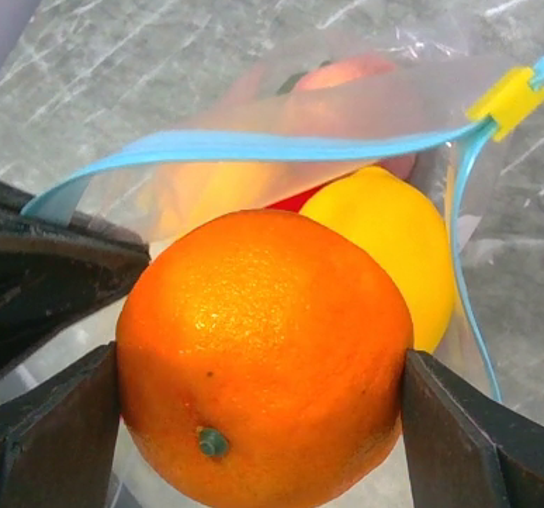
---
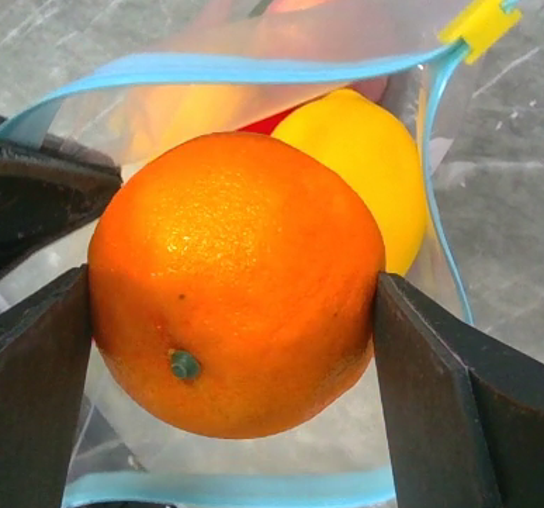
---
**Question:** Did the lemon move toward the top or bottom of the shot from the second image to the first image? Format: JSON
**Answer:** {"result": "bottom"}

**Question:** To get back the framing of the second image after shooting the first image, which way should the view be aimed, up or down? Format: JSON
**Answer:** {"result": "down"}

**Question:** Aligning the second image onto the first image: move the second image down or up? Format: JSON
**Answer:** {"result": "down"}

